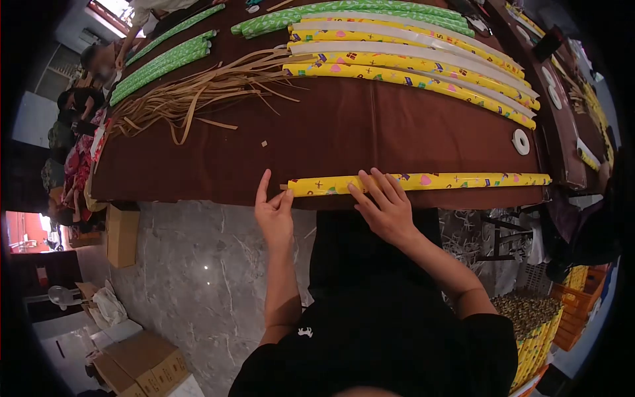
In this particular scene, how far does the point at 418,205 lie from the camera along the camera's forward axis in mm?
360

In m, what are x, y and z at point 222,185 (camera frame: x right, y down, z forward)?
(-0.207, -0.030, 0.409)

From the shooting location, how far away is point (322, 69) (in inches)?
14.52

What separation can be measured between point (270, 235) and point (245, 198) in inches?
4.68

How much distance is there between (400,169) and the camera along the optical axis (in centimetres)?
35.8

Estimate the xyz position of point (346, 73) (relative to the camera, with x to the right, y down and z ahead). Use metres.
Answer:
(0.061, -0.266, 0.368)

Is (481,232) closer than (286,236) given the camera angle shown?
No

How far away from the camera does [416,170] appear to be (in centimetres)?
35.4

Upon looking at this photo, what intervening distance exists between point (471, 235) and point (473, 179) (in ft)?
3.305

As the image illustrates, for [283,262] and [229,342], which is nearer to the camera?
[283,262]

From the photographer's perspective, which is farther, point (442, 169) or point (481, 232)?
point (481, 232)

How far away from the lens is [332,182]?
35.1 centimetres

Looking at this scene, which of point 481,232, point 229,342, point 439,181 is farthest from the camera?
point 229,342

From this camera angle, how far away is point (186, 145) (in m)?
0.424

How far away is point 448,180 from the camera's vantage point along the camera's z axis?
320 millimetres

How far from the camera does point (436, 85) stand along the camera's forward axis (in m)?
0.331

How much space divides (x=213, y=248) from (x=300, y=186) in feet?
3.886

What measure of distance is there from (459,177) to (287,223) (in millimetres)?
329

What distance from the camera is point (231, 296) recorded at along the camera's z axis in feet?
3.982

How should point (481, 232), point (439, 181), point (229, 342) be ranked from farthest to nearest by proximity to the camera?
point (229, 342) > point (481, 232) > point (439, 181)

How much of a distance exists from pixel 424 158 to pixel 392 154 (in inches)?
2.68

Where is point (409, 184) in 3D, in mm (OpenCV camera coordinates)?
(161, -25, 329)

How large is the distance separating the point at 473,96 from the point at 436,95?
3.78 inches
